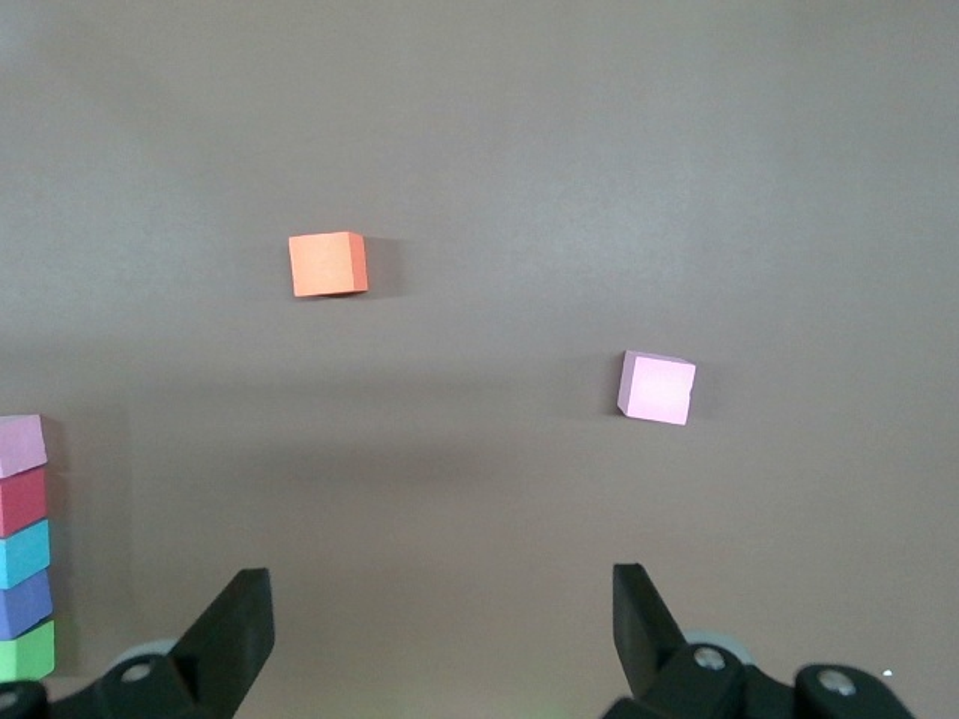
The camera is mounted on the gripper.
Determine whether the pink block at (657, 382) is within 30 centimetres of the end-effector fingertips. Return a boolean.
false
